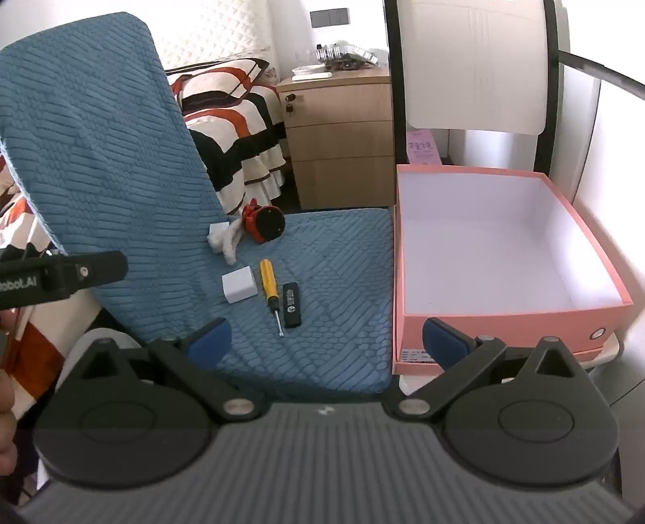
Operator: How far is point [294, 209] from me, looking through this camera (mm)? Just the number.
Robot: 1397
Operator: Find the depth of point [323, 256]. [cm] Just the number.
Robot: 53
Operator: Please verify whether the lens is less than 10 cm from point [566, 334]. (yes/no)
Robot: no
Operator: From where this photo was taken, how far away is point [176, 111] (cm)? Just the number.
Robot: 48
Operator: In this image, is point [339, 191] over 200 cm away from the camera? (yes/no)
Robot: no
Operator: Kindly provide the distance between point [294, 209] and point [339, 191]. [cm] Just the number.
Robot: 27
